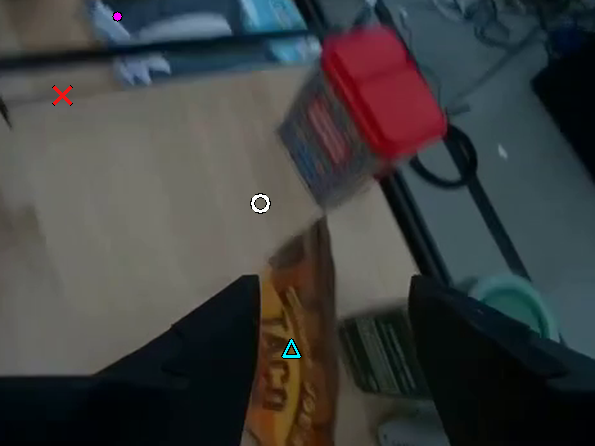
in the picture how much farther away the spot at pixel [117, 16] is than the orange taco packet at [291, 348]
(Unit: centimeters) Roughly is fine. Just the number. 28
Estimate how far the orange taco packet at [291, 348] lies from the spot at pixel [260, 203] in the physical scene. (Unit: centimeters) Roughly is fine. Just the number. 13
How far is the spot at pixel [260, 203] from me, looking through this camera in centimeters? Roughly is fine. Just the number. 25
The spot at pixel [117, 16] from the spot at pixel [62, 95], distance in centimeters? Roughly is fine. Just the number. 23
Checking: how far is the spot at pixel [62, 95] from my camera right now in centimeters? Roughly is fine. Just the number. 23
